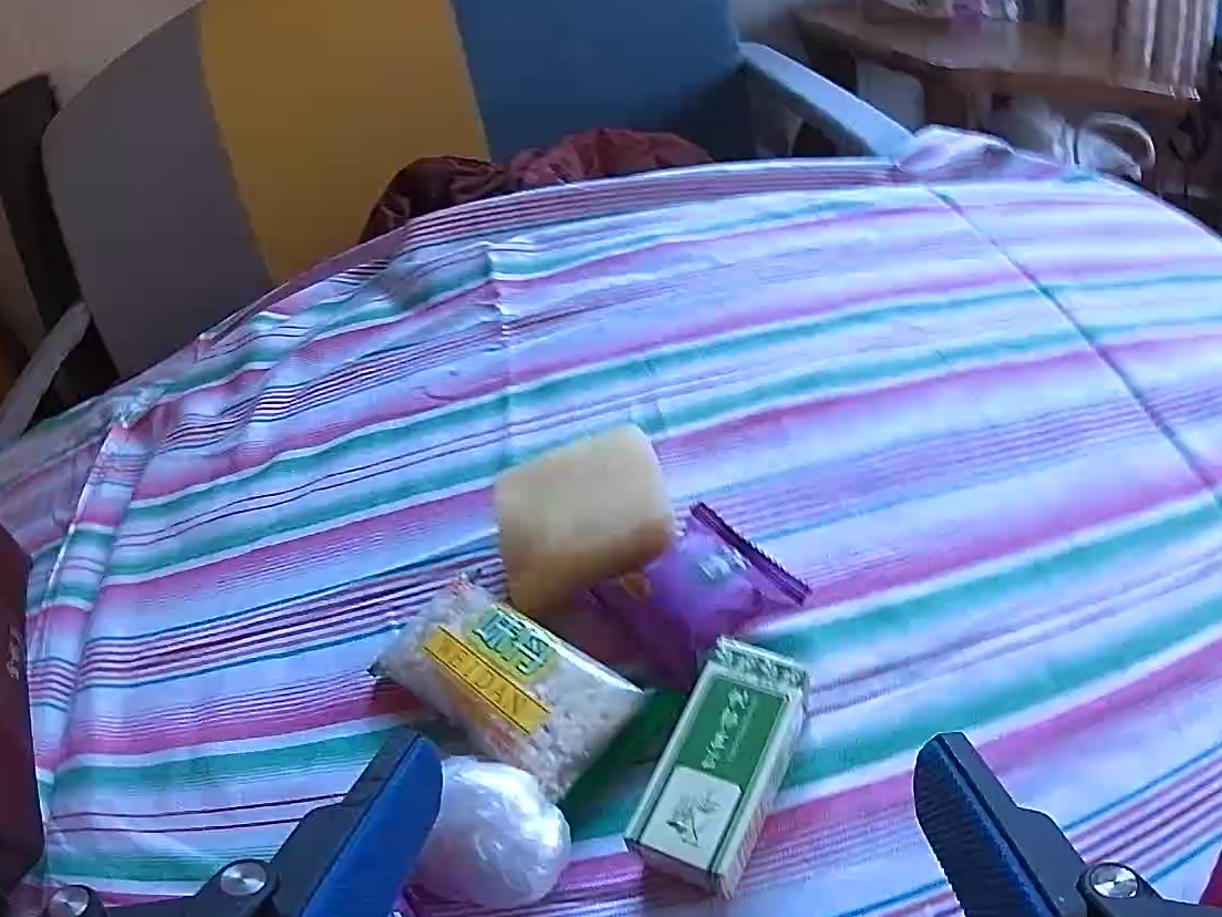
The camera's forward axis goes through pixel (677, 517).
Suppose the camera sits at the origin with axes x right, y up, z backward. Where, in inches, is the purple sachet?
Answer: 0.3, -0.5, -9.0
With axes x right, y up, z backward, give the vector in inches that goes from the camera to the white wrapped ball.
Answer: -2.0, -3.1, -6.8
